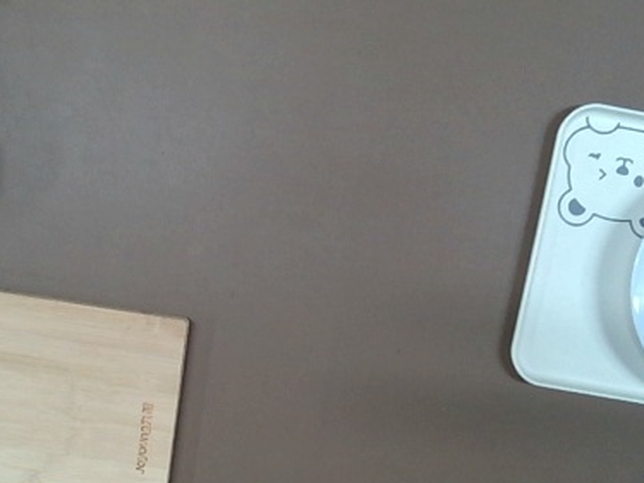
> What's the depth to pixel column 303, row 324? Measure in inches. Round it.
Pixel column 303, row 324 sits about 25 in away.
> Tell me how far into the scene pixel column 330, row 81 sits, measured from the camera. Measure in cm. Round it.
63 cm or so.
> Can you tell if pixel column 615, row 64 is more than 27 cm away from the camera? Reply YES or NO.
YES.
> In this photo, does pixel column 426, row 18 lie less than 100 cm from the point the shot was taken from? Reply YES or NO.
YES.
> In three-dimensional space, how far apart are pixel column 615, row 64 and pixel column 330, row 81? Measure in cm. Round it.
About 26 cm, straight-line.
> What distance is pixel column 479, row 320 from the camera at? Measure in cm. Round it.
Roughly 64 cm.
